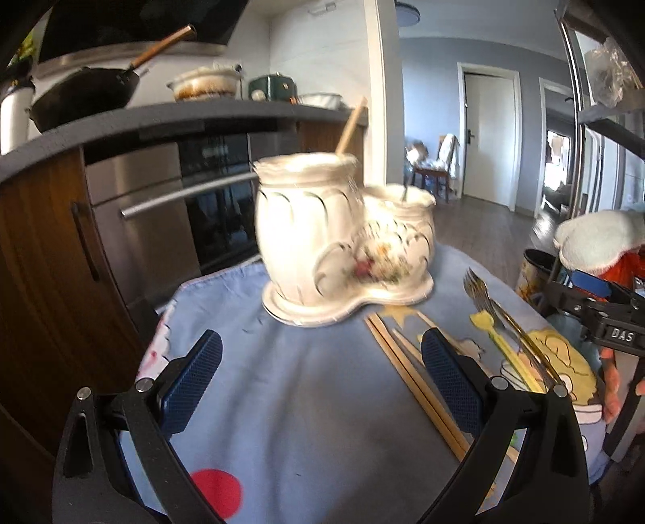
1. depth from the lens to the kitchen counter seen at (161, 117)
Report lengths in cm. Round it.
33 centimeters or so.
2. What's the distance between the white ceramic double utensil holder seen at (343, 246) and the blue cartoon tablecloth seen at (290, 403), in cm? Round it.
Straight line: 12 centimeters.
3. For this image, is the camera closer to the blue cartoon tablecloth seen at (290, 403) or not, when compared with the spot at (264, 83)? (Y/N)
Y
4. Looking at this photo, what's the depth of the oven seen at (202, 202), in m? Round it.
Depth: 0.49 meters.
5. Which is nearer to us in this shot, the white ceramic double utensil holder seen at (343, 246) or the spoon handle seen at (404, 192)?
The white ceramic double utensil holder is nearer.
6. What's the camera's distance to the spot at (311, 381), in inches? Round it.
It's roughly 7 inches from the lens.
